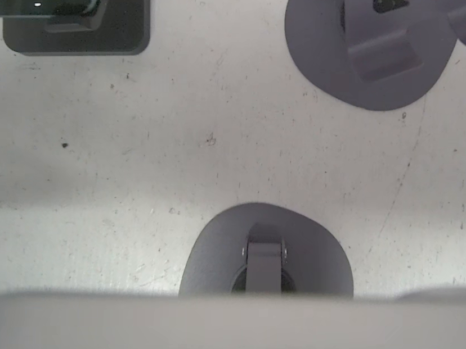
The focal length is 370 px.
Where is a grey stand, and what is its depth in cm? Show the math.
Position in the image: (262, 249)
Endpoints: (192, 248), (343, 250)
Size in pixels = sqrt((343 - 192)^2 + (250 - 248)^2) = 151 px
Physical size: about 7.4 cm
Depth = focal length * physical size / size in pixels = 370 * 7.4 / 151 = 18.1 cm
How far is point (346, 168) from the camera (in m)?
0.18
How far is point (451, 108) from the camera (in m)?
0.18
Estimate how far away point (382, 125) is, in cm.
18.5
